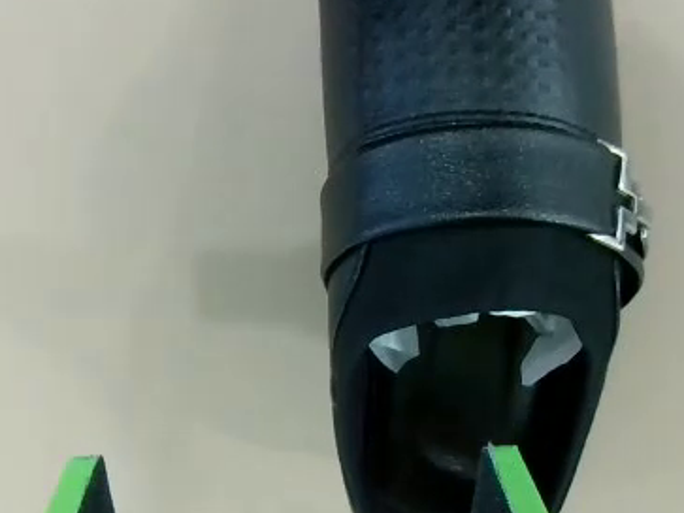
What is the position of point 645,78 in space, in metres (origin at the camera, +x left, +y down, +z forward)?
(-0.102, -0.059, 0.209)

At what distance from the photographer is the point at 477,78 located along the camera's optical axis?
0.148m

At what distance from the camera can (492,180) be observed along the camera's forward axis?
141 millimetres

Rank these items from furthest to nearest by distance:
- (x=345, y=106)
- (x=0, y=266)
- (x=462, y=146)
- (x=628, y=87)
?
(x=0, y=266)
(x=628, y=87)
(x=345, y=106)
(x=462, y=146)

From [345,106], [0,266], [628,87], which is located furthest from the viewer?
[0,266]

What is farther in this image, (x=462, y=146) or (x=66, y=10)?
(x=66, y=10)

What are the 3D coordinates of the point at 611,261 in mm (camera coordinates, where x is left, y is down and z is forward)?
(-61, 1, 148)

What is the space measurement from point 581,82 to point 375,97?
49mm

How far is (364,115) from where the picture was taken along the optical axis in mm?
158

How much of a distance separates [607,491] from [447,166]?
0.196 m

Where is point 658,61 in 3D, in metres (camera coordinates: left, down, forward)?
(-0.106, -0.065, 0.206)

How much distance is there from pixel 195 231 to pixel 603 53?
0.151m

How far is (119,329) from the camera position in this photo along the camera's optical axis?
26.1cm

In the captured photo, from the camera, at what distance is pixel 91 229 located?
0.808 ft

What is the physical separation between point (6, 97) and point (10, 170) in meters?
0.029

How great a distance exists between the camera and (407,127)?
0.150 meters

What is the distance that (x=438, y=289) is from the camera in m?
0.141

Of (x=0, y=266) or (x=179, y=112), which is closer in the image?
(x=179, y=112)

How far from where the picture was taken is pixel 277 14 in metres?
0.213

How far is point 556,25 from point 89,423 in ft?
0.796

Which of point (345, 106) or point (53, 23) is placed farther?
point (53, 23)

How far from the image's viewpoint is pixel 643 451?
0.260 meters

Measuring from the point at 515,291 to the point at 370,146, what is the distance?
1.83 inches
